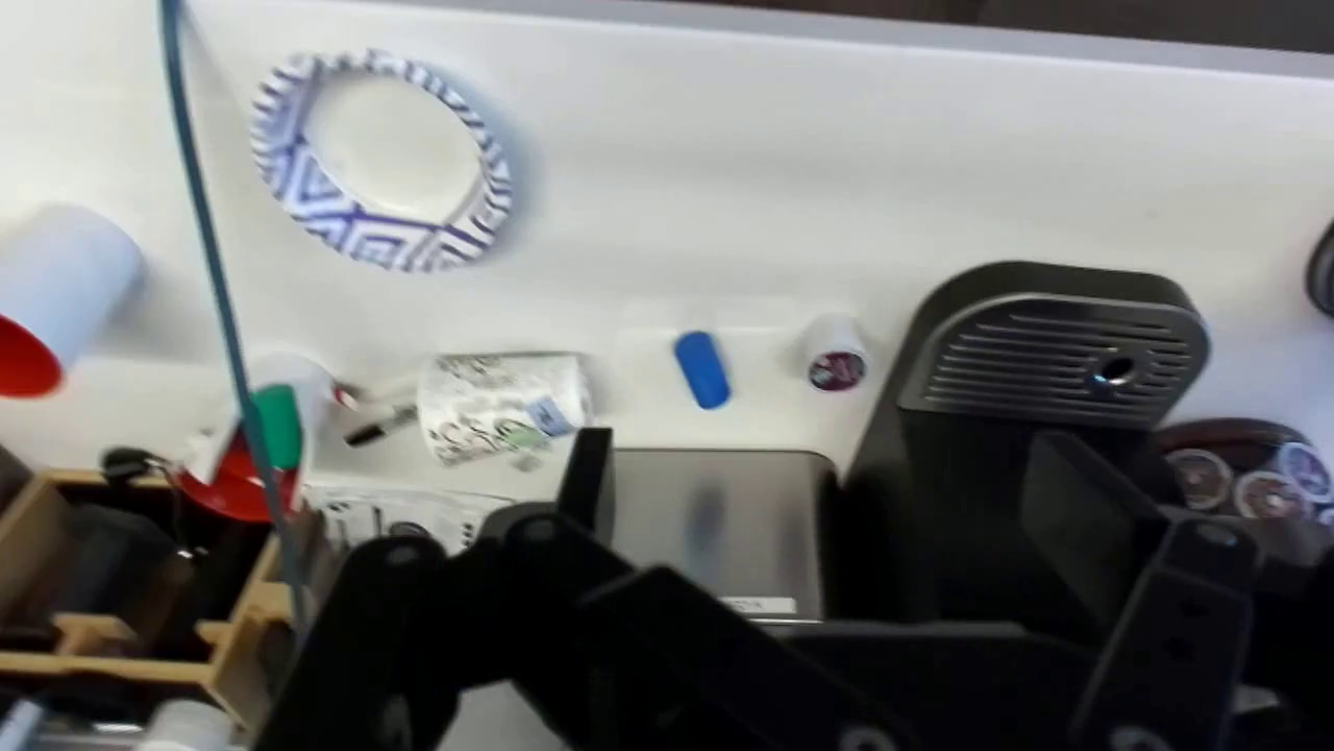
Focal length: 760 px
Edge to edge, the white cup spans 7.6 cm.
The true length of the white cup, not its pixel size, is 12.7 cm.
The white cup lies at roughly 56.0 cm from the camera.
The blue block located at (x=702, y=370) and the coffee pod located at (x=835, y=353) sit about 10.1 cm from each other.
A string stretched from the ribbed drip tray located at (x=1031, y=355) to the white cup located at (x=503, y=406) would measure 37.5 cm.
